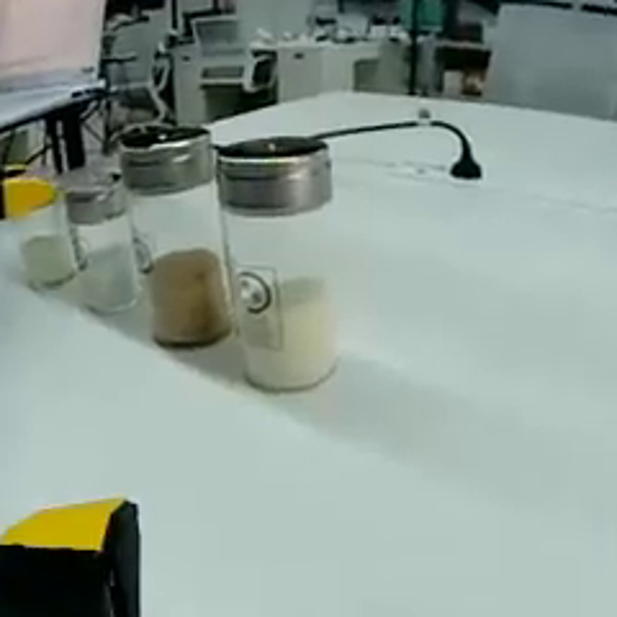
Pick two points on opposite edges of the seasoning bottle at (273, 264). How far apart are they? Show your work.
Actual span ≈ 4.5 cm
Edge pixels: (229, 266), (322, 263)
Span in the image = √((322 - 229)² + (266 - 263)²) = 93 px
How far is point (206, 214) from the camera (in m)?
0.29
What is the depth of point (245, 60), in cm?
360.8
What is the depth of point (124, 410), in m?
0.26
